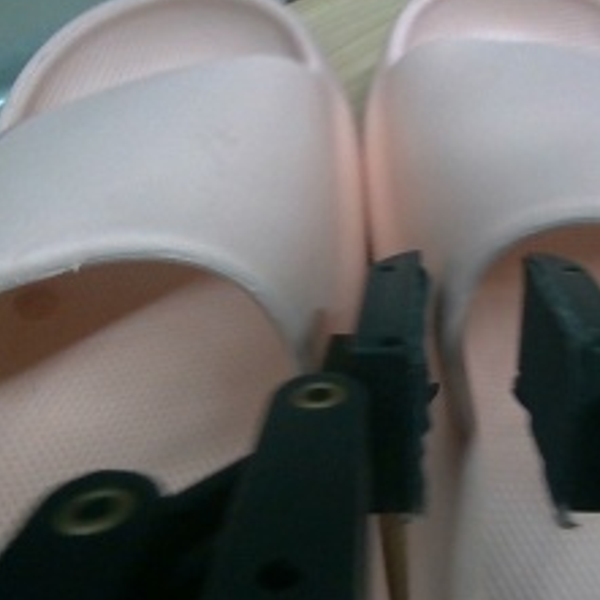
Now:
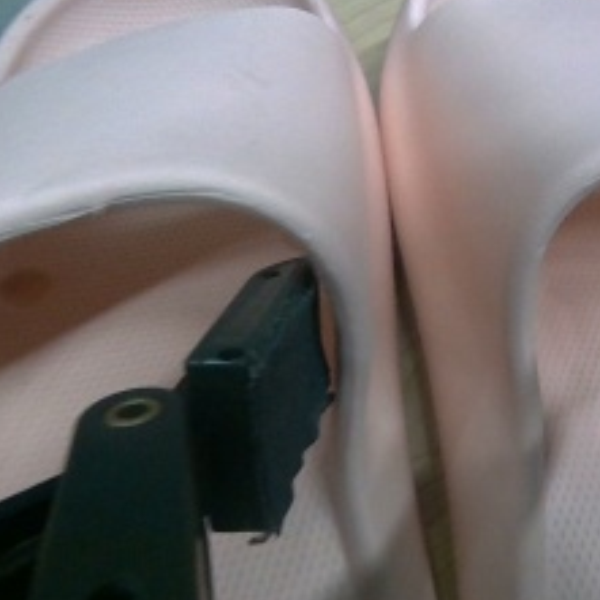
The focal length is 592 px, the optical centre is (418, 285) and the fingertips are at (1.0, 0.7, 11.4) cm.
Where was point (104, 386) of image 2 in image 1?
[103, 394]
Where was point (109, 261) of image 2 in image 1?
[109, 284]
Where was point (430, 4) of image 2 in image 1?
[410, 42]
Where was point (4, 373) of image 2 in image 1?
[16, 381]
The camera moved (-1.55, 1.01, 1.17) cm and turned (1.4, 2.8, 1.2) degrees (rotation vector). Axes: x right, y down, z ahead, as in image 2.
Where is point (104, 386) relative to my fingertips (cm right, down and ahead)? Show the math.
Same point in image 1: (103, 394)
Lens distortion: small
Without the rotation = (103, 394) rotated by (-1.4, -2.8, -1.2) degrees = (66, 419)
Parallax in x = 66 - 104 = -38 px
Pixels from centre = 66 - 418 = -352 px
Depth = (focal length * move right - pixels from centre * move ahead) / parallax = (592 * (-1.55) - (-352) * 1.17) / (-38) = (-917.6 - (-411.84)) / (-38) = -505.76 / (-38) = 13.3 cm
Right of the camera = (x - centre x) * depth / focal length = (104 - 418) * 13.3 / 592 = -7.1 cm
Down from the camera = (y - centre y) * depth / focal length = (386 - 285) * 13.3 / 592 = 2.3 cm
Offset = (right, down, depth) - fingertips = (-7.1, 2.3, 13.3) - (1.0, 0.7, 11.4) = (-8.1, 1.6, 1.9) cm
Between the fingers? no
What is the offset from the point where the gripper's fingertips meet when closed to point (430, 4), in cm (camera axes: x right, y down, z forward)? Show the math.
Same point in image 1: (410, 42)
Lens distortion: small
Without the rotation = (410, 42) rotated by (-1.4, -2.8, -1.2) degrees = (376, 59)
Parallax in y = 59 - 4 = 55 px
Pixels from centre = 59 - 285 = -226 px
Depth = (focal length * move down - pixels from centre * move ahead) / parallax = (592 * 1.01 - (-226) * 1.17) / 55 = (597.92 - (-264.42)) / 55 = 862.34 / 55 = 15.7 cm
Right of the camera = (x - centre x) * depth / focal length = (430 - 418) * 15.7 / 592 = 0.3 cm
Down from the camera = (y - centre y) * depth / focal length = (4 - 285) * 15.7 / 592 = -7.5 cm
Offset = (right, down, depth) - fingertips = (0.3, -7.5, 15.7) - (1.0, 0.7, 11.4) = (-0.7, -8.2, 4.3) cm
Between the fingers? no
